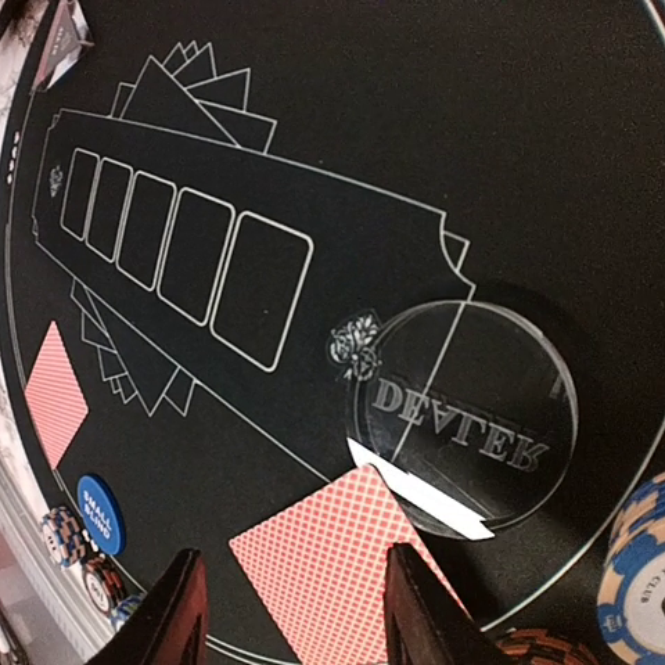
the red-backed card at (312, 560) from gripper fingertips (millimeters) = 62
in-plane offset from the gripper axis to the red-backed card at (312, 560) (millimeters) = right 6, then down 48
